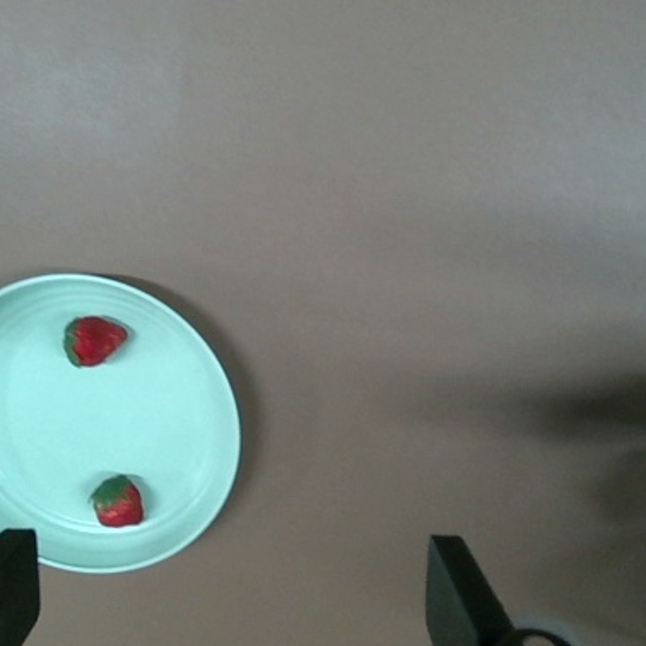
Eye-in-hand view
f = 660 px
What left-right shift would put the TCP in line with the plate near (29, 434)? Answer in a sentence.
Answer: Measured sideways from the fingers, the position of the plate near (29, 434) is 6.1 inches left.
Along the approach direction, how far is the plate near (29, 434) past the fingertips? Answer in a sentence.
Answer: Projected onto the approach axis, the distance from the fingertips to the plate near (29, 434) comes to 10.8 inches.
